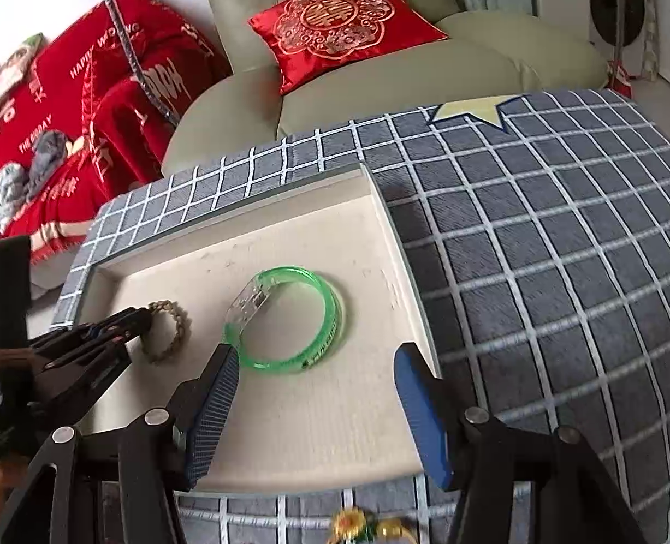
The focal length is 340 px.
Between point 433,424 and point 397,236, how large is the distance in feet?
0.45

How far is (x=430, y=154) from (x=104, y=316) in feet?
1.15

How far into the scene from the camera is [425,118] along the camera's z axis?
316mm

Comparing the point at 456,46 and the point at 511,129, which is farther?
the point at 456,46

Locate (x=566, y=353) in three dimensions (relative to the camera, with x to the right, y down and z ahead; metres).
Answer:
(0.138, 0.048, 0.160)

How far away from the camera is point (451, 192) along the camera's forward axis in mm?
250

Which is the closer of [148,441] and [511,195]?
[148,441]

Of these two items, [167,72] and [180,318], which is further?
[167,72]

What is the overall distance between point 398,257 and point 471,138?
0.546ft

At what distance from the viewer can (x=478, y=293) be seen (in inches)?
7.83

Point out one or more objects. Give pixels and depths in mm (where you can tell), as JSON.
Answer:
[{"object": "grey checked tablecloth", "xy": [569, 276], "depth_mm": 184}, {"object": "green bangle", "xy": [335, 317]}, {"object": "flower charm", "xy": [349, 522], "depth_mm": 139}, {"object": "rope bracelet", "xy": [178, 325]}, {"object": "tray", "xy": [324, 418], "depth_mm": 180}]

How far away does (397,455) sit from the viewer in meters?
0.16

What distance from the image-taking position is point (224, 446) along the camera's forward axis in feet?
0.60

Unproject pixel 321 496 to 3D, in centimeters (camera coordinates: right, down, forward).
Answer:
(-0.5, 12.4, 15.6)

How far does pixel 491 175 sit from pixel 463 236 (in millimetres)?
71

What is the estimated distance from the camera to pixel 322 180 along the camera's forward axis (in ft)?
0.83

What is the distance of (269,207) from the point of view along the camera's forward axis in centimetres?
26.6

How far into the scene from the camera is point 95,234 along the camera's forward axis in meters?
0.37
